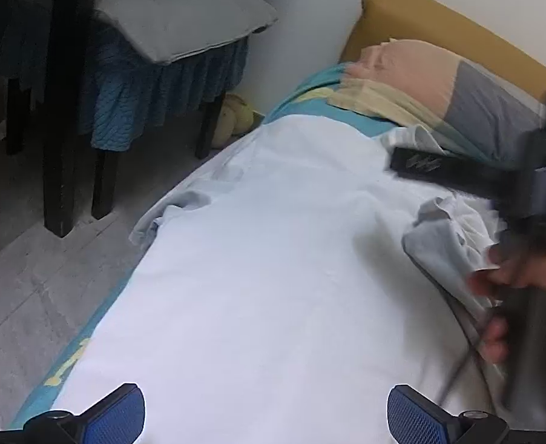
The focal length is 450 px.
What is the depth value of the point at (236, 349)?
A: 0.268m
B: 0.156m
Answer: A
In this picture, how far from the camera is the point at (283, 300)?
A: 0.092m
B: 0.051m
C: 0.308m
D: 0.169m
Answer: C
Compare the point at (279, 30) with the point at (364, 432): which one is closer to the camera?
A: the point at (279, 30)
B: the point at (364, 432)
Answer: B
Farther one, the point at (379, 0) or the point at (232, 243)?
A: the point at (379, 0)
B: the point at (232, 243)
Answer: A
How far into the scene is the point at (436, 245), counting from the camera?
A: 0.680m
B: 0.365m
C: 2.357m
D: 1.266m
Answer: B
